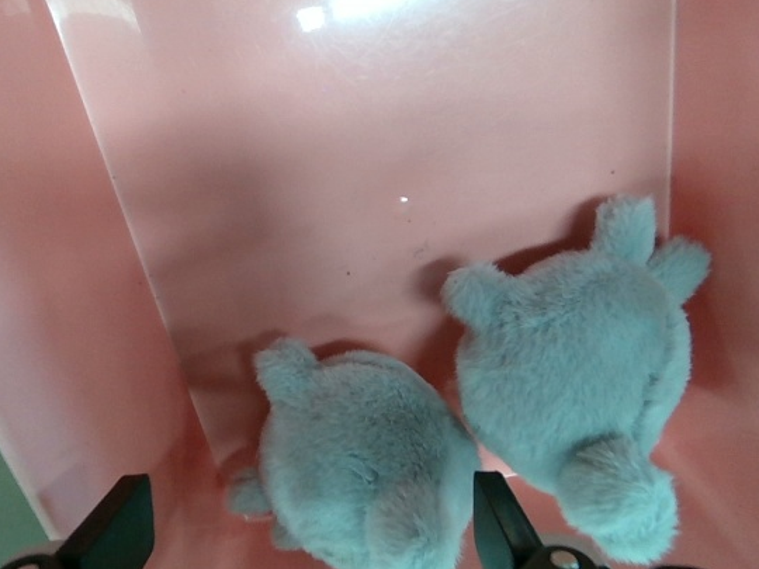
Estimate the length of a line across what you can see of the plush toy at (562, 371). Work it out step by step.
Real span ≈ 7.6 cm
Edge pixels: (457, 358), (683, 386)
Apparent span = sqrt((683 - 457)^2 + (386 - 358)^2) = 228 px
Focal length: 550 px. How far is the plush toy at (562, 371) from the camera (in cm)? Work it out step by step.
Distance from the camera = focal length * real span / apparent span = 550 * 7.6 / 228 = 18.3 cm
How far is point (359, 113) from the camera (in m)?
0.20
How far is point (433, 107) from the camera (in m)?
0.20
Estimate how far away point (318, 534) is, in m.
0.19
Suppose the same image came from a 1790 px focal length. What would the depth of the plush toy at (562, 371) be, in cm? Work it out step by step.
Distance from the camera = focal length * real span / apparent span = 1790 * 7.6 / 228 = 59.7 cm
